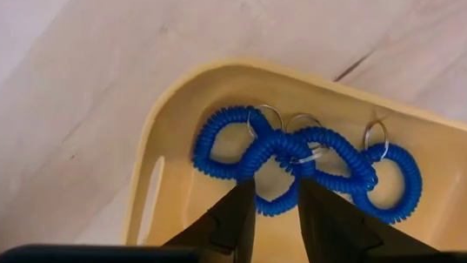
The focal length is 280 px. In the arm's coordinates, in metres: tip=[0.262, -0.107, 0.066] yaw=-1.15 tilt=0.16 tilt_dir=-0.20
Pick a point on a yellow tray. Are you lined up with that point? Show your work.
Yellow tray: at (463, 217)
Where the gripper would land: (248, 151)
Gap right in the image ≈ 0.142 m
Gap up in the image ≈ -0.047 m
Image right, in the arm's axes = (cos(yaw), sin(yaw)) = (cos(-1.15), sin(-1.15)) = (0.408, -0.913)
Image up, in the arm's axes = (-sin(yaw), cos(yaw)) = (0.913, 0.408)
Move = gap right × image right + gap up × image up = 0.142 × (0.408, -0.913) + (-0.047) × (0.913, 0.408) = (0.015, -0.149) m
Goal = tip + move = (0.262, -0.107) + (0.015, -0.149) = (0.277, -0.256) m
Length of the move = √(0.015² + (-0.149)²) = 0.150 m
Lined up (within 0.02 m)? 0.150 ≥ 0.02, so no
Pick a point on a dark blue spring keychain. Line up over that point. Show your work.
Dark blue spring keychain: at (275, 142)
Where the gripper would land: (248, 151)
Gap right in the image ≈ 0.015 m
Gap up in the image ≈ 0.005 m
Image right, in the arm's axes = (cos(yaw), sin(yaw)) = (cos(-1.15), sin(-1.15)) = (0.408, -0.913)
Image up, in the arm's axes = (-sin(yaw), cos(yaw)) = (0.913, 0.408)
Move = gap right × image right + gap up × image up = 0.015 × (0.408, -0.913) + 0.005 × (0.913, 0.408) = (0.011, -0.012) m
Goal = tip + move = (0.262, -0.107) + (0.011, -0.012) = (0.273, -0.119) m
Length of the move = √(0.011² + (-0.012)²) = 0.016 m
Lined up already (within 0.02 m)? 0.016 < 0.02, so yes
